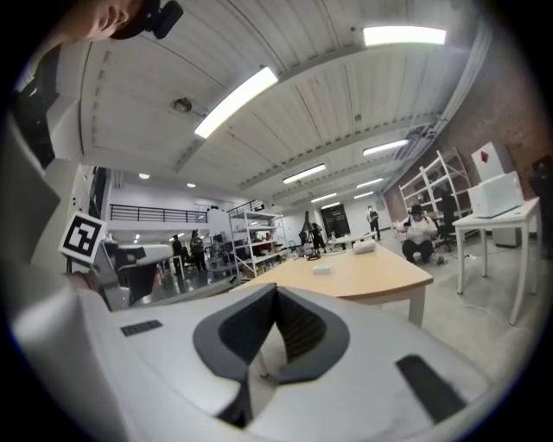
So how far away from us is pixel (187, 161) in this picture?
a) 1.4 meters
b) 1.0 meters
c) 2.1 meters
c
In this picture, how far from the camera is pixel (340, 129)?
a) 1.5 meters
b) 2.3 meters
b
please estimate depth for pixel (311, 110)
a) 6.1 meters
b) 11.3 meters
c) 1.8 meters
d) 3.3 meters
c
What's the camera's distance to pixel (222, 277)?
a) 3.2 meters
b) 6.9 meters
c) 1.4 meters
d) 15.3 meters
a
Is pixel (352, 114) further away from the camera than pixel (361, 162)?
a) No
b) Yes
a
